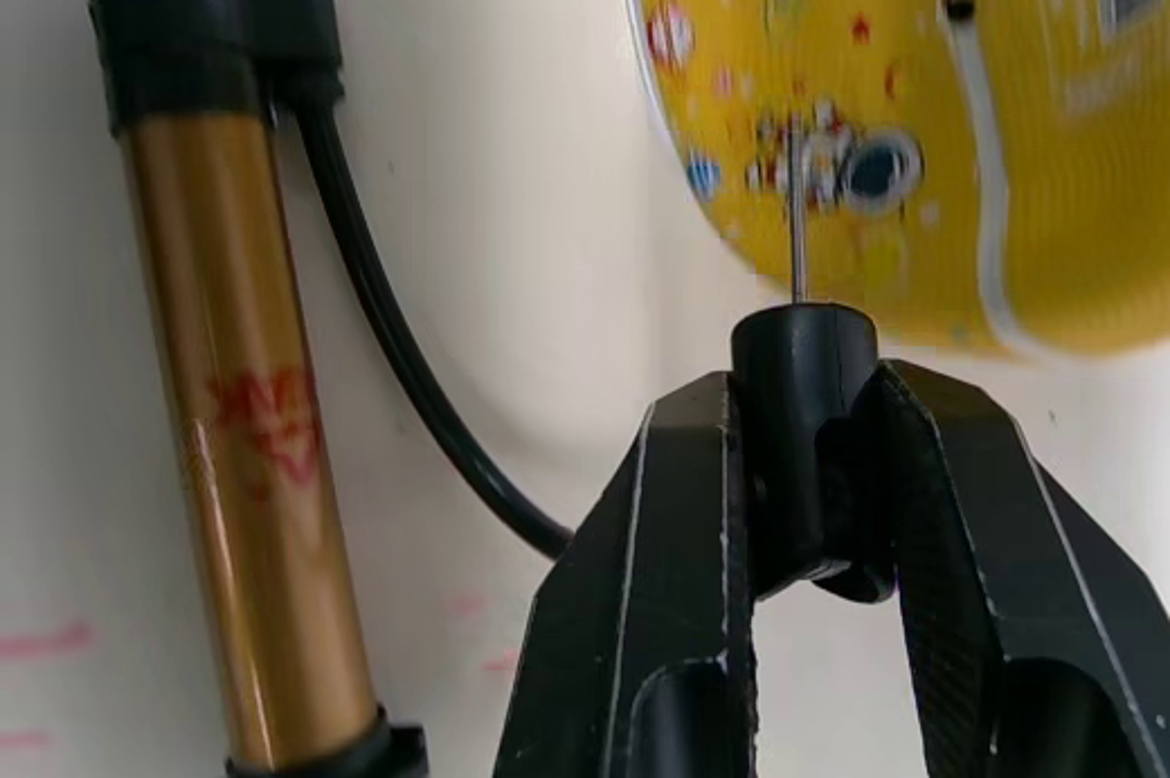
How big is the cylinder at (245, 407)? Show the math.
True size ≈ 12.1 cm
Endpoints: (194, 116), (309, 760)
Apparent size = sqrt((309 - 194)^2 + (760 - 116)^2) = 654 px
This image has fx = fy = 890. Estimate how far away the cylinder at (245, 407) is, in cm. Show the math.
Distance = focal length * true size / apparent size = 890 * 12.1 / 654 = 16.5 cm
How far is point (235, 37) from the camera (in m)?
0.161
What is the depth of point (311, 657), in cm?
16.5
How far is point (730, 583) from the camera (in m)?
0.065
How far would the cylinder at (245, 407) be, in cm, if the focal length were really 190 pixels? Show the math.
Distance = focal length * true size / apparent size = 190 * 12.1 / 654 = 3.5 cm
